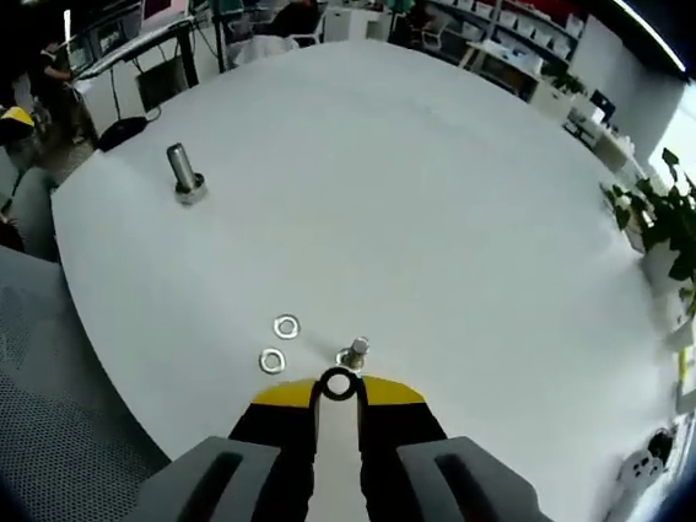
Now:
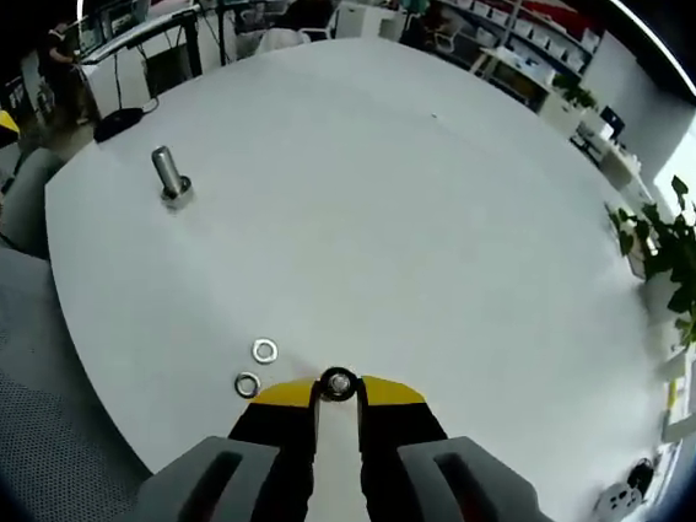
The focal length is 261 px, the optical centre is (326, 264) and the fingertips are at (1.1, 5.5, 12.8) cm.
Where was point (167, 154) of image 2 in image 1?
[182, 150]
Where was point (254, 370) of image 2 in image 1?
[277, 346]
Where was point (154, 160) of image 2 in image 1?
[169, 156]
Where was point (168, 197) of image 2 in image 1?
[182, 192]
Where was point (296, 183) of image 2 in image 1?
[303, 175]
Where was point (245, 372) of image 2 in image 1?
[268, 349]
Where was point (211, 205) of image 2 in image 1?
[224, 201]
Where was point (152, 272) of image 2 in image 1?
[170, 264]
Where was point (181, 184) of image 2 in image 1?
[194, 180]
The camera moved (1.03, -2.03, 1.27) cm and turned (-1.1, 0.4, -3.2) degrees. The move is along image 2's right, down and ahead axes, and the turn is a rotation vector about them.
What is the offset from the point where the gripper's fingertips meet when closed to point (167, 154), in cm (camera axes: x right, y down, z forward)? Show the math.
Same point in image 1: (182, 150)
Lens distortion: large, but it has little effect on this depth
Corrected for the turn = (182, 150) rotated by (1.1, -0.4, 3.2) degrees = (185, 135)
Disparity in y = 135 - 154 = -19 px
Pixels from centre = 135 - 264 = -129 px
Depth = (focal length * move down - pixels from centre * move ahead) / disparity = (261 * (-2.03) - (-129) * 1.27) / (-19) = (-529.83 - (-163.83)) / (-19) = -366 / (-19) = 19.3 cm
Right of the camera ≈ -14.7 cm
Down from the camera ≈ -10.2 cm
Offset = (right, down, depth) - fingertips = (-14.7, -10.2, 19.3) - (1.1, 5.5, 12.8) = (-15.8, -15.7, 6.5) cm
Would the fingertips close on that exact spot? no
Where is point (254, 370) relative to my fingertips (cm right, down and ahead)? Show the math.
Same point in image 1: (277, 346)
Lens distortion: too large to triangulate
Depth by eye ≈ 17.3 cm
Right of the camera ≈ -5.2 cm
Down from the camera ≈ 7.7 cm
Offset = (right, down, depth) - fingertips = (-5.2, 7.7, 17.3) - (1.1, 5.5, 12.8) = (-6.3, 2.2, 4.5) cm
Would the fingertips close on that exact spot? no
